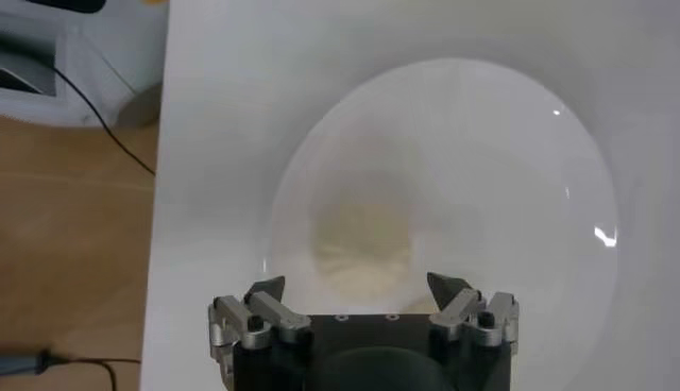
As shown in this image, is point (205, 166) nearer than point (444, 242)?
Yes

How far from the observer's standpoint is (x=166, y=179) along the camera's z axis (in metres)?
0.263

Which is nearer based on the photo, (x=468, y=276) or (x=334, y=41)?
(x=334, y=41)

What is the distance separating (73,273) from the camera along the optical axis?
3.203 feet

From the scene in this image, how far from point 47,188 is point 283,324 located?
1119 mm

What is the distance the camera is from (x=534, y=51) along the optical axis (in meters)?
0.313

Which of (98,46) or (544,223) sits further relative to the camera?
(98,46)

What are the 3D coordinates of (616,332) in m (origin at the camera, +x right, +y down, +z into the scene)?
(0.279, 0.132, 0.352)

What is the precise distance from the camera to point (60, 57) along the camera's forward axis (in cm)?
67.2

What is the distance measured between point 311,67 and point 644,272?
1.262 feet

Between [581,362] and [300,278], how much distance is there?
0.292 metres

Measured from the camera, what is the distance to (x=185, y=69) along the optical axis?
26.0 centimetres

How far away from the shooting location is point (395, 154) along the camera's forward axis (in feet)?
0.942

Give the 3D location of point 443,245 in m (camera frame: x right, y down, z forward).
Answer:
(0.088, 0.038, 0.305)

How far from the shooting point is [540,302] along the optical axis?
0.327 m

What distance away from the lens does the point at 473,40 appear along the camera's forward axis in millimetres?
301

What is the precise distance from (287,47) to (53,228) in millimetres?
1039
